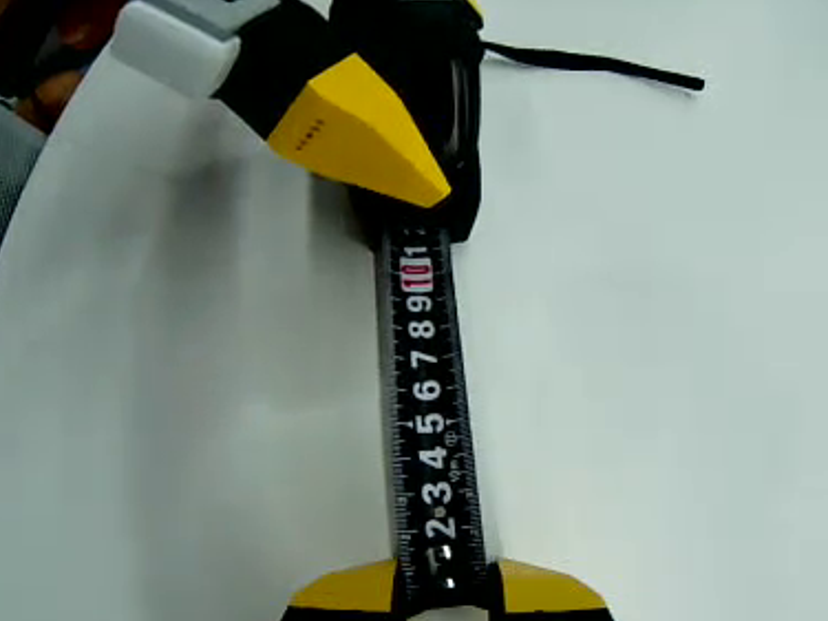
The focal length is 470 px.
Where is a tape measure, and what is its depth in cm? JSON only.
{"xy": [438, 531], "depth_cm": 11.3}
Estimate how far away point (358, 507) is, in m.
0.130
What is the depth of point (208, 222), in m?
0.174
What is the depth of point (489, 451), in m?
0.137
